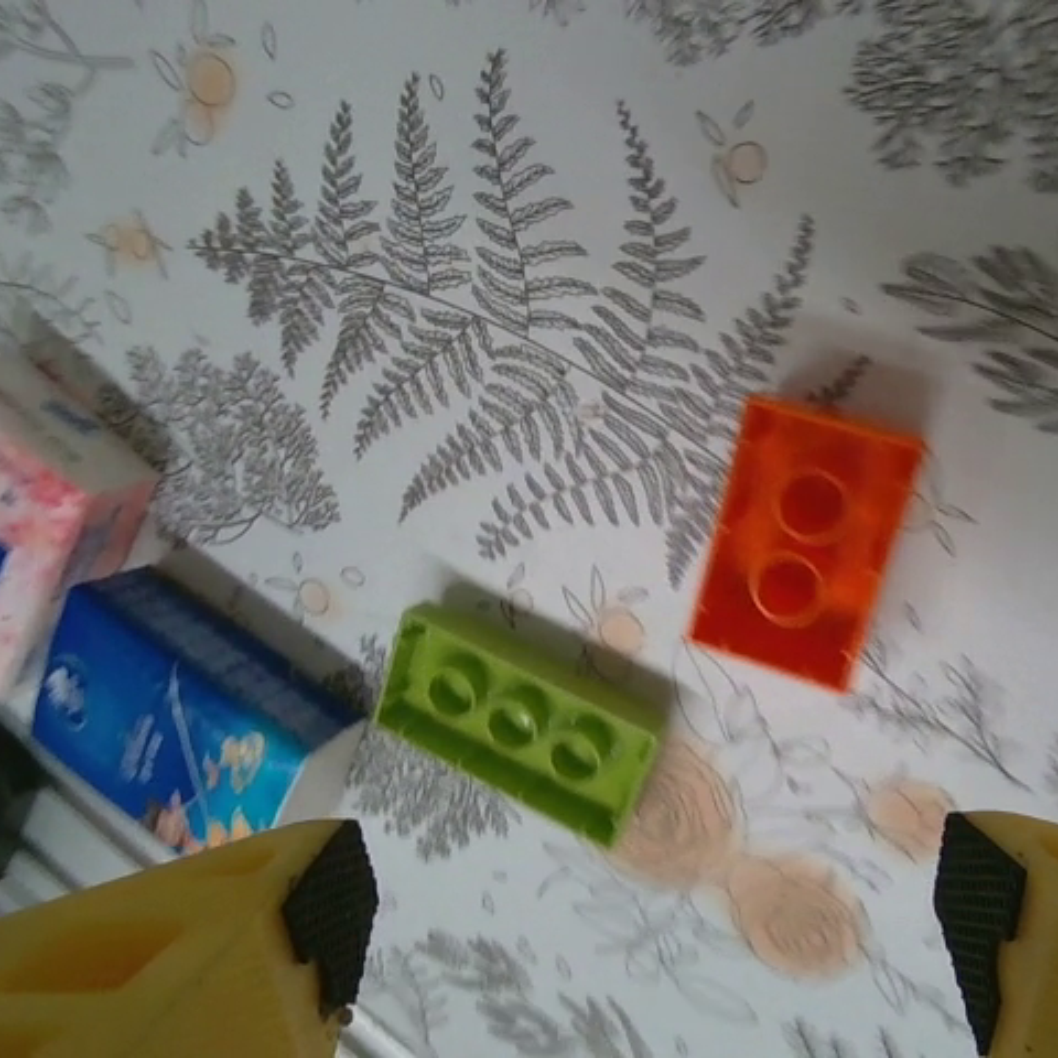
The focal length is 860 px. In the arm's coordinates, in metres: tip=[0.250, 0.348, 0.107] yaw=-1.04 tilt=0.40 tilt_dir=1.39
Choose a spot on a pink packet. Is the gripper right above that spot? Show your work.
Pink packet: at (12, 519)
Going straight down, the gripper lands at: (768, 655)
Error right in the image ≈ -0.180 m
Error up in the image ≈ 0.021 m
Image right, in the arm's axes = (cos(yaw), sin(yaw)) = (cos(-1.04), sin(-1.04)) = (0.506, -0.862)
Image up, in the arm's axes = (-sin(yaw), cos(yaw)) = (0.862, 0.506)
Move = error right · image right + error up · image up = -0.180 · (0.506, -0.862) + 0.021 · (0.862, 0.506) = (-0.073, 0.166) m
Target = tip + move = (0.250, 0.348) + (-0.073, 0.166) = (0.177, 0.514) m
Distance to move = √((-0.073)² + 0.166²) = 0.181 m
Lined up (within 0.02 m)? 0.181 ≥ 0.02, so no
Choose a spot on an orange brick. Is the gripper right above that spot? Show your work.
Orange brick: at (805, 541)
Going straight down, the gripper lands at: (768, 655)
Error right in the image ≈ 0.007 m
Error up in the image ≈ 0.022 m
Image right, in the arm's axes = (cos(yaw), sin(yaw)) = (cos(-1.04), sin(-1.04)) = (0.506, -0.862)
Image up, in the arm's axes = (-sin(yaw), cos(yaw)) = (0.862, 0.506)
Move = error right · image right + error up · image up = 0.007 · (0.506, -0.862) + 0.022 · (0.862, 0.506) = (0.023, 0.005) m
Target = tip + move = (0.250, 0.348) + (0.023, 0.005) = (0.273, 0.353) m
Distance to move = √(0.023² + 0.005²) = 0.024 m
Lined up (within 0.02 m)? 0.024 ≥ 0.02, so no
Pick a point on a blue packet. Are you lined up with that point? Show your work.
Blue packet: at (179, 706)
Going straight down, the gripper lands at: (768, 655)
Error right in the image ≈ -0.137 m
Error up in the image ≈ -0.023 m
Image right, in the arm's axes = (cos(yaw), sin(yaw)) = (cos(-1.04), sin(-1.04)) = (0.506, -0.862)
Image up, in the arm's axes = (-sin(yaw), cos(yaw)) = (0.862, 0.506)
Move = error right · image right + error up · image up = -0.137 · (0.506, -0.862) + (-0.023) · (0.862, 0.506) = (-0.089, 0.106) m
Target = tip + move = (0.250, 0.348) + (-0.089, 0.106) = (0.161, 0.454) m
Distance to move = √((-0.089)² + 0.106²) = 0.138 m
Lined up (within 0.02 m)? 0.138 ≥ 0.02, so no
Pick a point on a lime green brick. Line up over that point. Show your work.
Lime green brick: at (519, 724)
Going straight down, the gripper lands at: (768, 655)
Error right in the image ≈ -0.060 m
Error up in the image ≈ -0.026 m
Image right, in the arm's axes = (cos(yaw), sin(yaw)) = (cos(-1.04), sin(-1.04)) = (0.506, -0.862)
Image up, in the arm's axes = (-sin(yaw), cos(yaw)) = (0.862, 0.506)
Move = error right · image right + error up · image up = -0.060 · (0.506, -0.862) + (-0.026) · (0.862, 0.506) = (-0.053, 0.039) m
Target = tip + move = (0.250, 0.348) + (-0.053, 0.039) = (0.197, 0.387) m
Distance to move = √((-0.053)² + 0.039²) = 0.066 m
Lined up before moving (within 0.02 m)? 0.066 ≥ 0.02, so no
